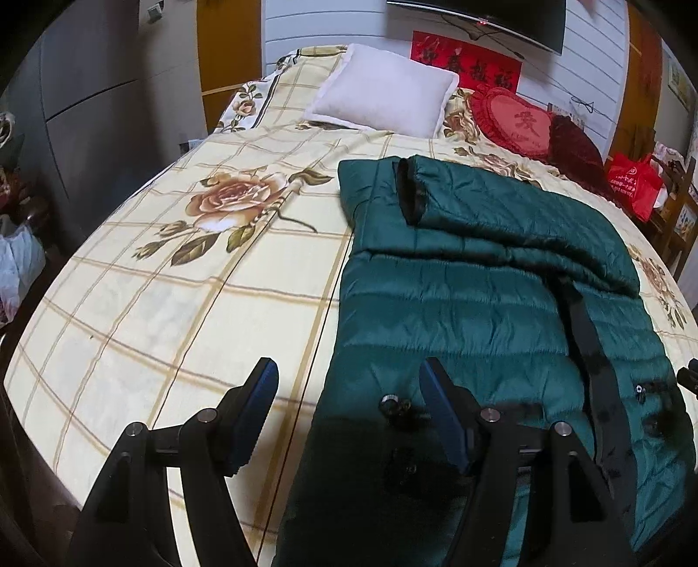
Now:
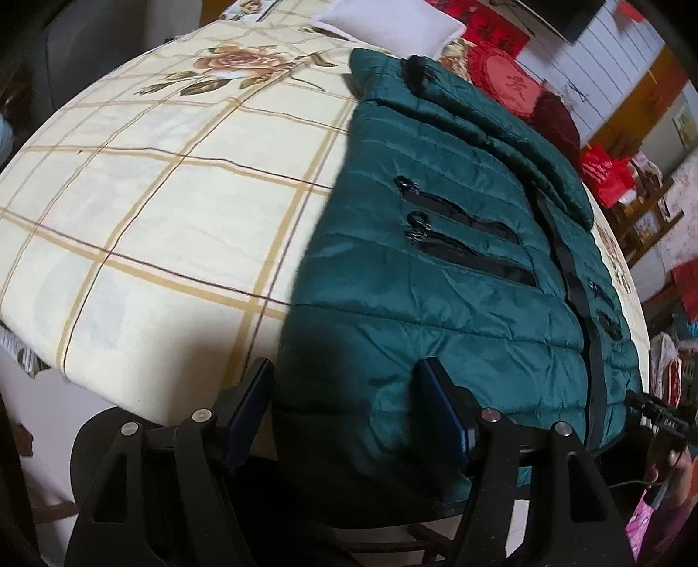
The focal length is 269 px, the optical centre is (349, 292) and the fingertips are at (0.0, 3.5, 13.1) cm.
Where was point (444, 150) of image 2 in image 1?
[452, 303]
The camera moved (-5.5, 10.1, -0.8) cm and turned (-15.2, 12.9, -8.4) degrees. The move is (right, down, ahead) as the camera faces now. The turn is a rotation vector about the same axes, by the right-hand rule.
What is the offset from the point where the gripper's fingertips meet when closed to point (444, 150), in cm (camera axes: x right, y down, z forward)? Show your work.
Same point in image 1: (452, 303)
Lens distortion: too large to triangulate
Estimated depth ≈ 21.9 cm
Right of the camera ≈ 9.1 cm
Down from the camera ≈ -13.5 cm
Offset = (right, down, depth) - fingertips = (9.1, -13.5, 21.9) - (0.0, 3.5, 13.1) = (9.1, -17.0, 8.8) cm
Between the fingers? no
